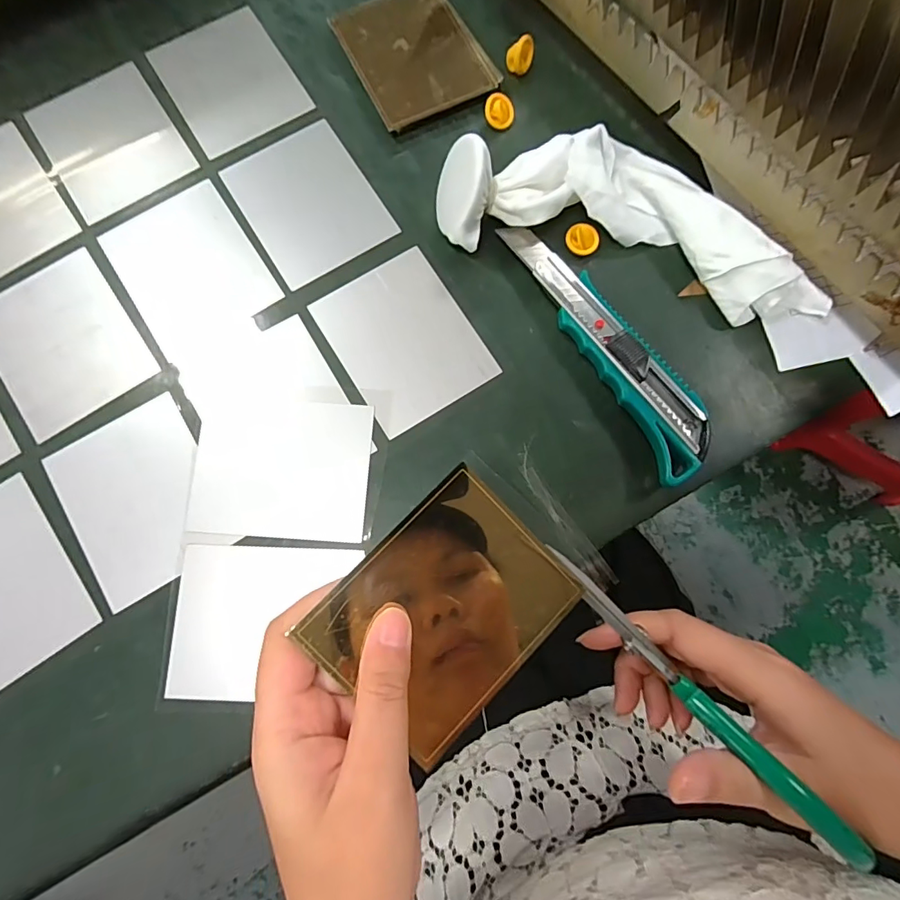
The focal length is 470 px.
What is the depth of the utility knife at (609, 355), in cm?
28.2
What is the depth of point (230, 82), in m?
0.324
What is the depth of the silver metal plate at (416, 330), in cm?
28.8
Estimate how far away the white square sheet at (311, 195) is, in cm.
30.4
